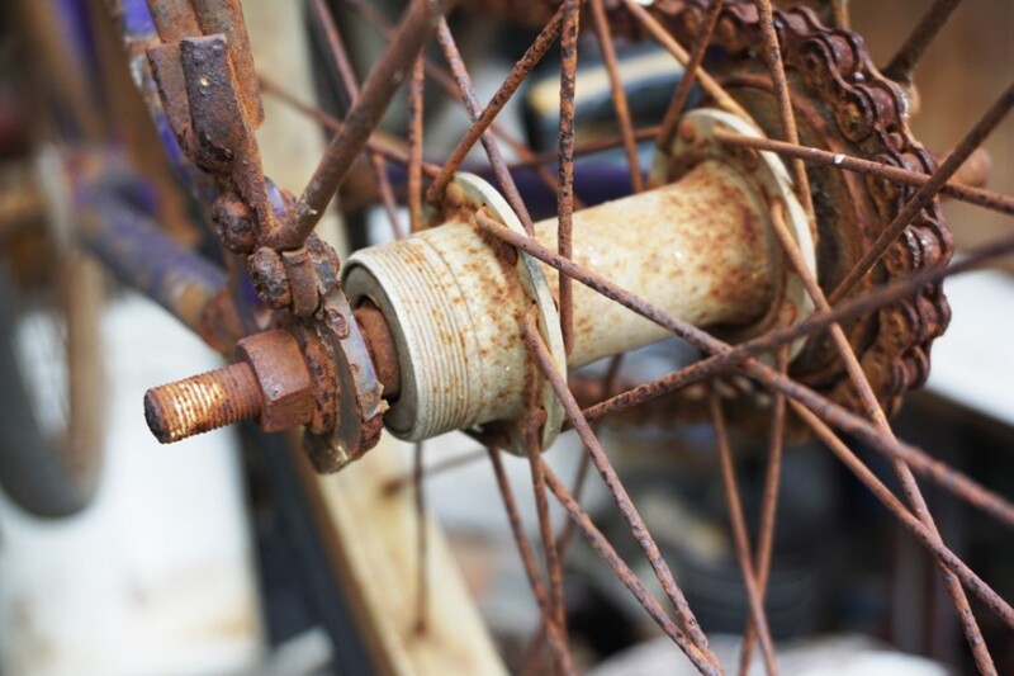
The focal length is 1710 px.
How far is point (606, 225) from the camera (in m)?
0.33
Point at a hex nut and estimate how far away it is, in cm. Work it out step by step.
Position in the image: (279, 378)
Endpoints: (264, 331), (294, 425)
Size in pixels = sqrt((294 - 264)**2 + (425 - 331)**2) = 99 px
True size ~ 1.8 cm
Depth = focal length * true size / size in pixels = 1710 * 1.8 / 99 = 31.1 cm
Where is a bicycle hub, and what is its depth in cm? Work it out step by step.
Position in the image: (486, 293)
Endpoints: (156, 430), (800, 207)
Size in pixels = sqrt((800 - 156)**2 + (430 - 207)**2) = 682 px
True size ~ 12.8 cm
Depth = focal length * true size / size in pixels = 1710 * 12.8 / 682 = 32.1 cm
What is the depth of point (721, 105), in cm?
35.2
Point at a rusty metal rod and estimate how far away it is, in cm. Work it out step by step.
Position in the image: (882, 429)
Endpoints: (776, 208), (993, 669)
Size in pixels = sqrt((993 - 776)**2 + (669 - 208)**2) = 510 px
True size ~ 9.6 cm
Depth = focal length * true size / size in pixels = 1710 * 9.6 / 510 = 32.2 cm
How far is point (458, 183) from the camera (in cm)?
33.3
